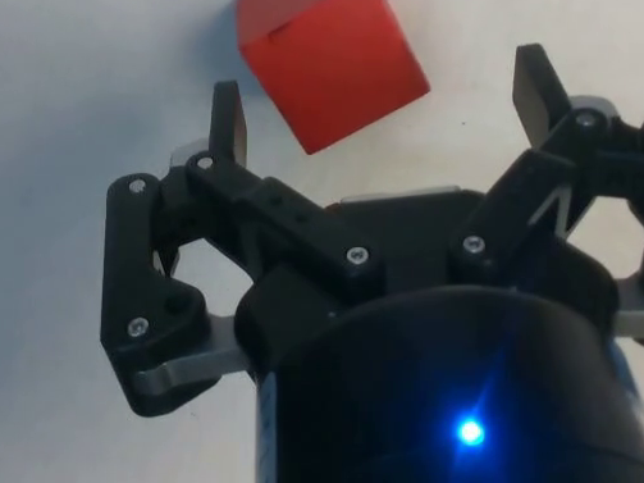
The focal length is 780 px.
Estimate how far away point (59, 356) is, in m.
0.391
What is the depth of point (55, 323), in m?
0.380
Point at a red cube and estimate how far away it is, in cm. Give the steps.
Position in the image: (322, 40)
Endpoints: (260, 80), (389, 10)
Size in pixels = √((389 - 260)² + (80 - 10)²) = 147 px
Real size ≈ 4.9 cm
Depth = focal length · real size / size in pixels = 780 · 4.9 / 147 = 26.0 cm
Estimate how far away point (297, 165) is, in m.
0.341
